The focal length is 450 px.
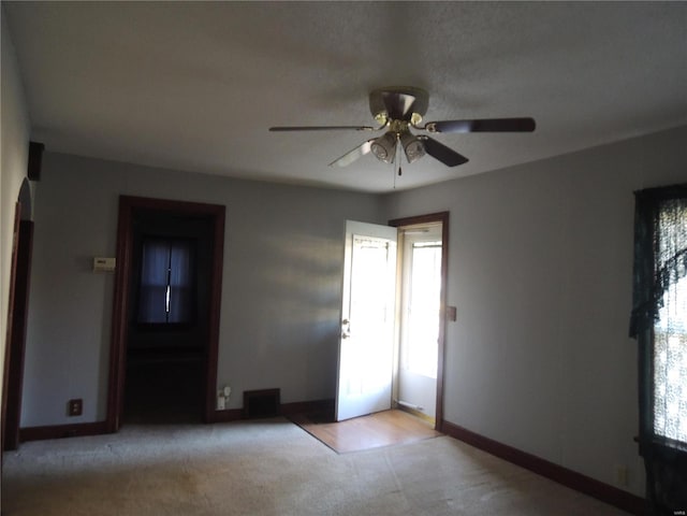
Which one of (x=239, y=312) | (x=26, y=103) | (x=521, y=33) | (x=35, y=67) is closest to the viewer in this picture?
(x=521, y=33)

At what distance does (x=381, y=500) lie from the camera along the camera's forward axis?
9.52ft

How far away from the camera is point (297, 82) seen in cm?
225

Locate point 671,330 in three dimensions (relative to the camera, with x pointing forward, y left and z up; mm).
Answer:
(2664, -1930, -426)

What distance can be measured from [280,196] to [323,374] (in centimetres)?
198

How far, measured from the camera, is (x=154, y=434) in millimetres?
3961

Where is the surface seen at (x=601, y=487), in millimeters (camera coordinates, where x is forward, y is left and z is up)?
(2980, -1700, -1509)

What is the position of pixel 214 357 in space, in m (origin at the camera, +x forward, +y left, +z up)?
(4.40, 1.26, -0.96)

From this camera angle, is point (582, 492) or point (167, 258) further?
point (167, 258)

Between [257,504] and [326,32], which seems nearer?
[326,32]

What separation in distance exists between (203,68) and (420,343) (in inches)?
142

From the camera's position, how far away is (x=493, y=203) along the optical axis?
12.9ft

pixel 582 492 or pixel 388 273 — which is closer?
pixel 582 492

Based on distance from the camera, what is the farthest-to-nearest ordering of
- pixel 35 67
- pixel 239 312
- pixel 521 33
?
pixel 239 312 > pixel 35 67 > pixel 521 33

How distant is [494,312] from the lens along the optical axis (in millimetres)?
3848

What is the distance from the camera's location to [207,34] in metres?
1.86

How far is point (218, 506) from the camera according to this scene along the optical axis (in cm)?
278

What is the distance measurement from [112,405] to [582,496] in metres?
3.75

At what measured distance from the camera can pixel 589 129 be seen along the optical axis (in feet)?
9.25

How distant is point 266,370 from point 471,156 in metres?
2.88

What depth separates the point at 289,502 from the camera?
2.85 m

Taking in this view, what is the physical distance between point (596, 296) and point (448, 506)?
1704 millimetres

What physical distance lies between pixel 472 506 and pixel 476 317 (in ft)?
5.24
